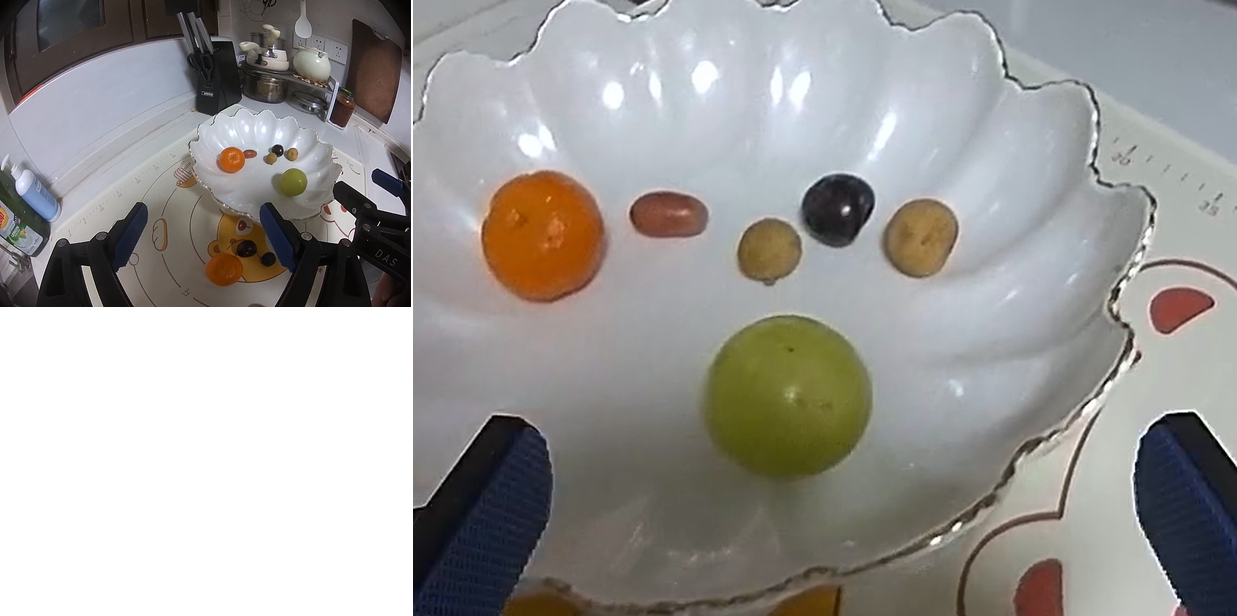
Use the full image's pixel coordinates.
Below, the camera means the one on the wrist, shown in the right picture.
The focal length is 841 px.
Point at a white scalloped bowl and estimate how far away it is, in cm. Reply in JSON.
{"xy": [694, 62], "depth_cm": 36.4}
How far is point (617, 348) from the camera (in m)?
0.289
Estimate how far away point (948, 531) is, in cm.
16.5
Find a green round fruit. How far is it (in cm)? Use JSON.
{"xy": [787, 399], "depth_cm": 23.6}
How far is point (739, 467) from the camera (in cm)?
25.1
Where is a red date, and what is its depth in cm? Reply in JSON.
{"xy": [669, 213], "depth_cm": 32.3}
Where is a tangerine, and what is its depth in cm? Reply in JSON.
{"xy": [544, 236], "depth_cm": 28.7}
